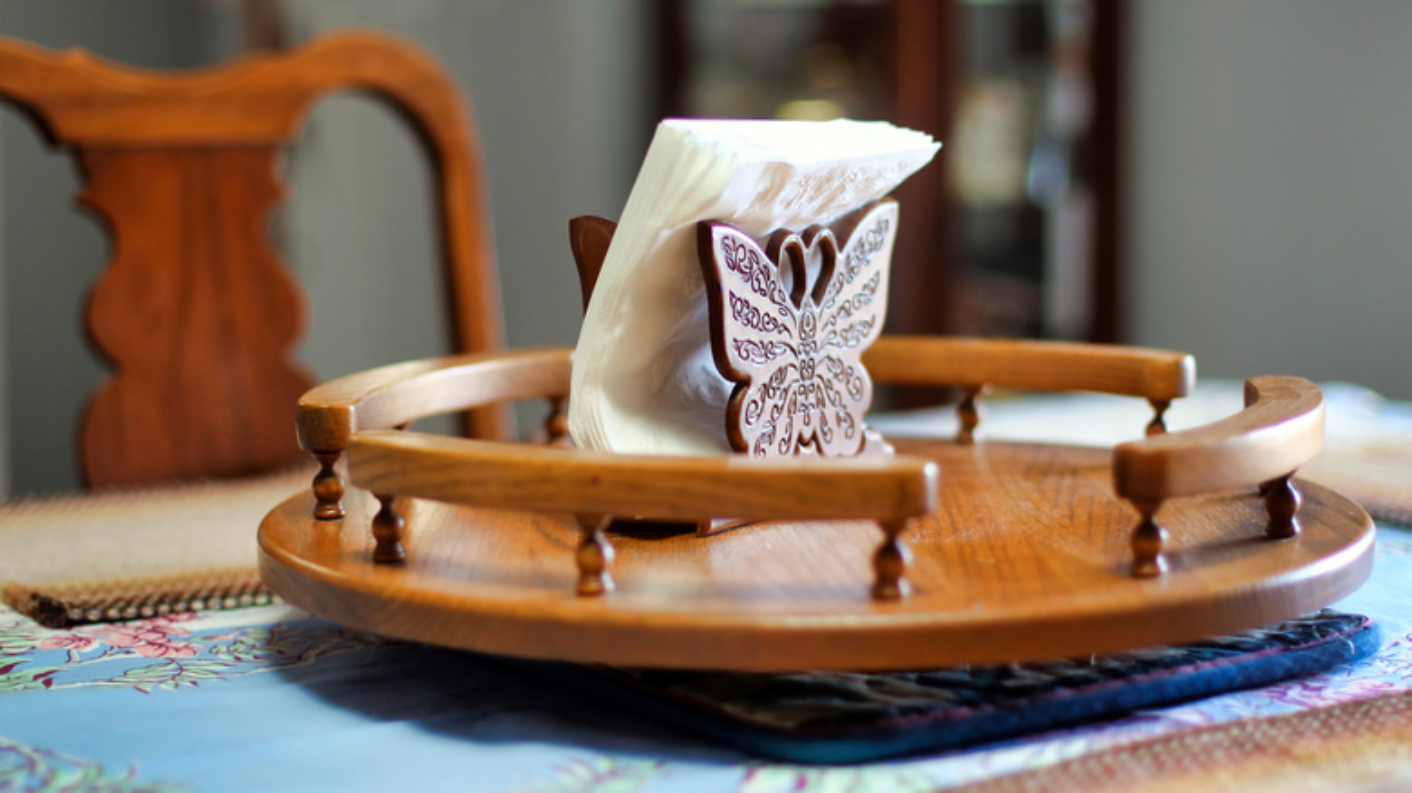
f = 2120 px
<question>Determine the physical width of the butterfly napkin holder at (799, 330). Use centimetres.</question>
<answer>10.3 centimetres</answer>
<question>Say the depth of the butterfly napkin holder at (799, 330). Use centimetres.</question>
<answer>95.7 centimetres</answer>
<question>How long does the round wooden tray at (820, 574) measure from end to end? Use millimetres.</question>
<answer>415 millimetres</answer>
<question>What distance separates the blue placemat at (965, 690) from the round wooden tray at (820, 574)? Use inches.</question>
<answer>2.8 inches</answer>
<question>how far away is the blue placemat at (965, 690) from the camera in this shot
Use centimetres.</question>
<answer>80.0 centimetres</answer>
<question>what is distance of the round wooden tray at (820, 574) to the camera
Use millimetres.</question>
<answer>798 millimetres</answer>
